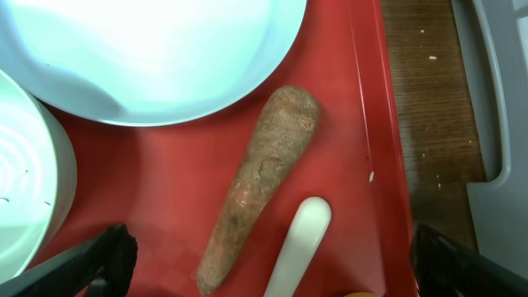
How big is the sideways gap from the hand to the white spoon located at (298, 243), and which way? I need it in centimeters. Around 1.6 centimeters right.
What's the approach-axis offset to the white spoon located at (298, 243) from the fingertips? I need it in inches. 2.2 inches or so.
